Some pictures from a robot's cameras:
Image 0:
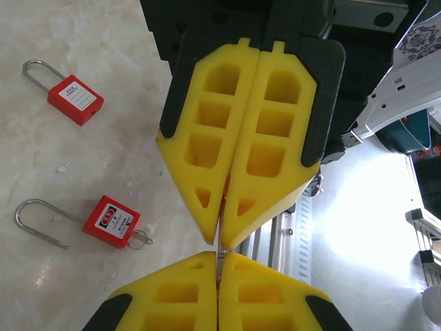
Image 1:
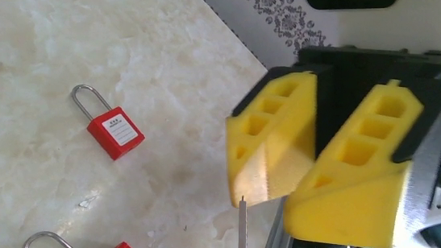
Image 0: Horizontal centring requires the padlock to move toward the right.
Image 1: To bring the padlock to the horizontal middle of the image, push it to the right.
